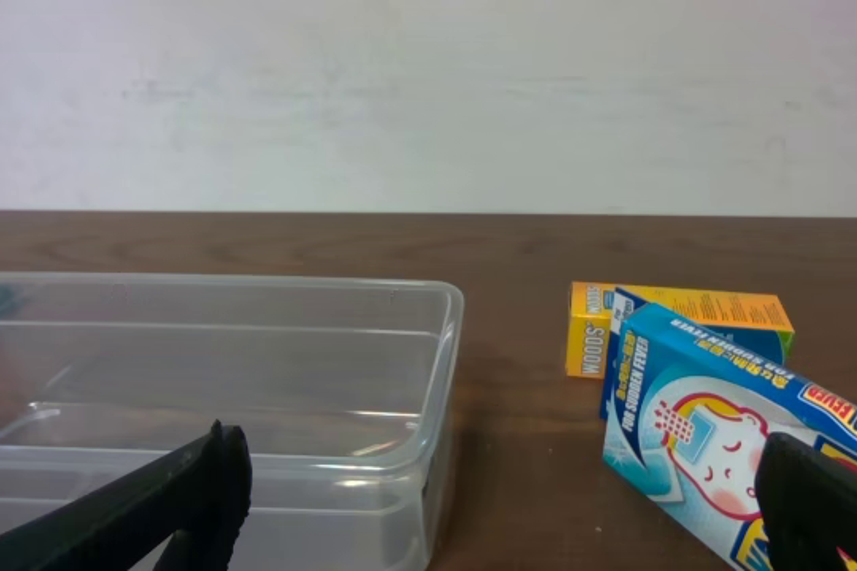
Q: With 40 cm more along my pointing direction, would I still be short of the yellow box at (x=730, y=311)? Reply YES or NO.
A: NO
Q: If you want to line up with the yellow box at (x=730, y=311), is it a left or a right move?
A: right
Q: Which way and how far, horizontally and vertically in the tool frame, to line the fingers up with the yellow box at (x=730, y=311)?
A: 14.8 cm to the right, 8.4 cm down
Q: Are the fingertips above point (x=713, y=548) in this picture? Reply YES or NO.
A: YES
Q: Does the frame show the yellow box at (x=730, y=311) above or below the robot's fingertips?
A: above
